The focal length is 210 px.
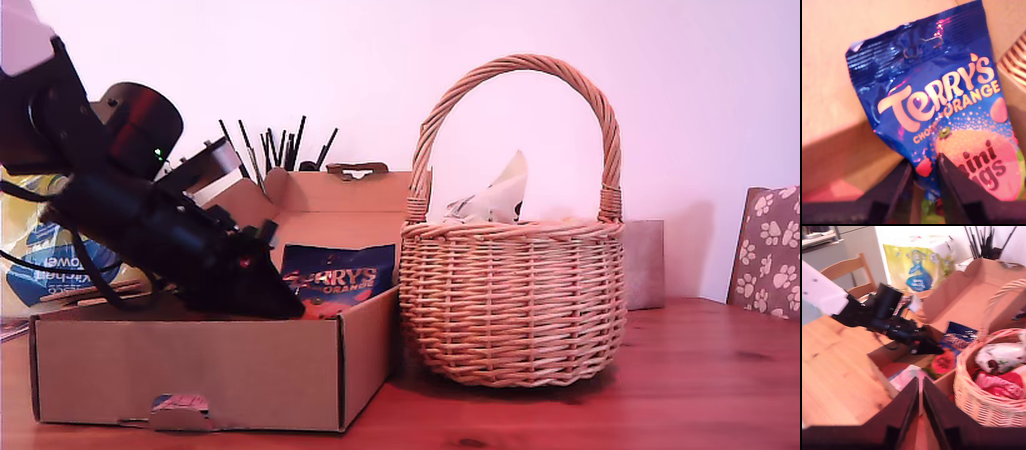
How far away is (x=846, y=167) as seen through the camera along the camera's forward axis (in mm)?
143

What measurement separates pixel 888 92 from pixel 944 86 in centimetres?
3.4

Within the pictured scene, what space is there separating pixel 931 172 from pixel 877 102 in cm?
4.9

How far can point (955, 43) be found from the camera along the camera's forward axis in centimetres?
13.1

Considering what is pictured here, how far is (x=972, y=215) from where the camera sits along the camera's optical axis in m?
0.066

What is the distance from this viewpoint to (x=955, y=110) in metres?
0.132

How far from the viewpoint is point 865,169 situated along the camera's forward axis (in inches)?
6.27

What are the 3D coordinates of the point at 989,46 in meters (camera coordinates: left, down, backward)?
(-0.049, -0.042, -0.136)

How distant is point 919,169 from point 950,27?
0.281ft

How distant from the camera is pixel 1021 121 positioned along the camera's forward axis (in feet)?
0.487

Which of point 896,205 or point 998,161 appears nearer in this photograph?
point 896,205

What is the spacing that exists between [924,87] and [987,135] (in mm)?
55

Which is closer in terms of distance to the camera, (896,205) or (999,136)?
(896,205)

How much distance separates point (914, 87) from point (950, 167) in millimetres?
48

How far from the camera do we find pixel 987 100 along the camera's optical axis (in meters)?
0.138

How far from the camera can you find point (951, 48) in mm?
131

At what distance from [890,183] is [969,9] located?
0.110m

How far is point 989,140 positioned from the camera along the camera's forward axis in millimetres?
139

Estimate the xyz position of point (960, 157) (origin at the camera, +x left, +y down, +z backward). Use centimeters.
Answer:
(-2.9, 2.8, -13.1)

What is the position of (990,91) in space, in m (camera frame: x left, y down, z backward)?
(-0.050, -0.013, -0.137)

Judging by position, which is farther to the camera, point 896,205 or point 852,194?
point 852,194
